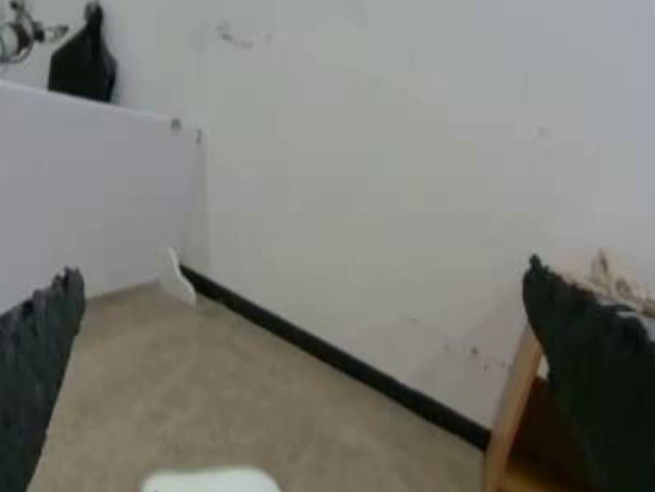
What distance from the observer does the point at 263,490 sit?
0.934 m

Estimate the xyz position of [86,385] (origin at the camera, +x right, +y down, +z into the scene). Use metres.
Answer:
(-0.508, 0.220, 1.080)

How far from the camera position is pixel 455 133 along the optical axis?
1580 millimetres

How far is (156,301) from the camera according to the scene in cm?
160.9

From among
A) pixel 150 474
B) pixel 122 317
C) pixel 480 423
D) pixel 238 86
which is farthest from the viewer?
pixel 238 86

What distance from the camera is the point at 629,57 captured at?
145.2cm

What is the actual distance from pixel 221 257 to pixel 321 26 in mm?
631

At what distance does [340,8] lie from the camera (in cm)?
166.7

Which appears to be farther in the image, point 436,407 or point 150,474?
point 436,407

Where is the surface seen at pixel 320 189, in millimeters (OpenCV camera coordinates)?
(-23, -129, 1691)

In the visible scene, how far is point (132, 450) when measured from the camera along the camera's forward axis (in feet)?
3.167

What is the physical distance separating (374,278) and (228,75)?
2.256 ft

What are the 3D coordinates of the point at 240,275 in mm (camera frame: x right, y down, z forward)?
(-286, 73, 1764)

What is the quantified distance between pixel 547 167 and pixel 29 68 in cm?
180.1

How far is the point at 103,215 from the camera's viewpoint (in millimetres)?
1386

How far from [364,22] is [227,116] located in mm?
483

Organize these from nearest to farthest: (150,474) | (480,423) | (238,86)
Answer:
(150,474) < (480,423) < (238,86)

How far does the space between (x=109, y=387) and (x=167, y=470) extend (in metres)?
0.252

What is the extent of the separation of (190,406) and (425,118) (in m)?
0.901

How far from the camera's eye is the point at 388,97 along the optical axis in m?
1.631

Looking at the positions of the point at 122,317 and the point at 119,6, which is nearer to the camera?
the point at 122,317

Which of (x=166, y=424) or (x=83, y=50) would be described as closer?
(x=166, y=424)

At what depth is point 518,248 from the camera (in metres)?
1.541
